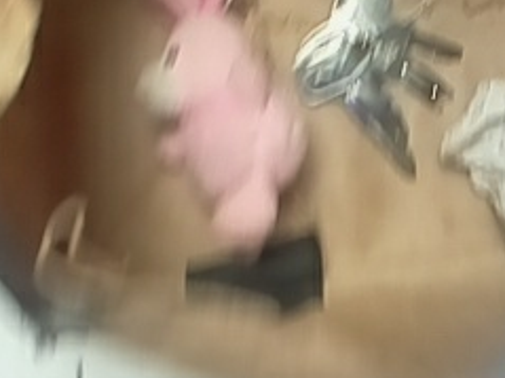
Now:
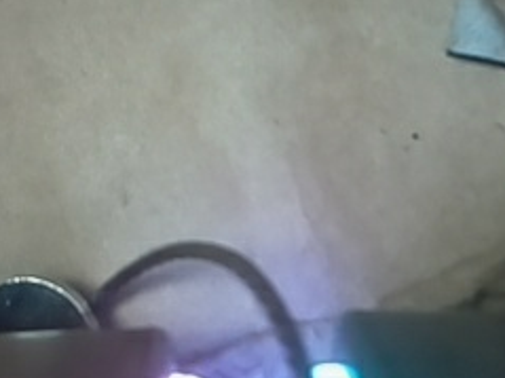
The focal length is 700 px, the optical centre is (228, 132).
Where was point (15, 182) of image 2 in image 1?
out of view
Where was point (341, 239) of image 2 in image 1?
out of view
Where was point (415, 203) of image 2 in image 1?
out of view
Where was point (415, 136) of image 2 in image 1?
out of view
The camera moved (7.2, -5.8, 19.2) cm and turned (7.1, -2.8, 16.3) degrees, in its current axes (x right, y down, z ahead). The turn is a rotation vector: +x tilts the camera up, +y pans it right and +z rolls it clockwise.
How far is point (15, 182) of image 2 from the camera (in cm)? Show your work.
Match in image 1: out of view, so can't triangulate
Estimated depth: about 7.4 cm
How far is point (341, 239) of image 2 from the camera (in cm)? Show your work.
Match in image 1: out of view, so can't triangulate
Estimated depth: about 6.8 cm
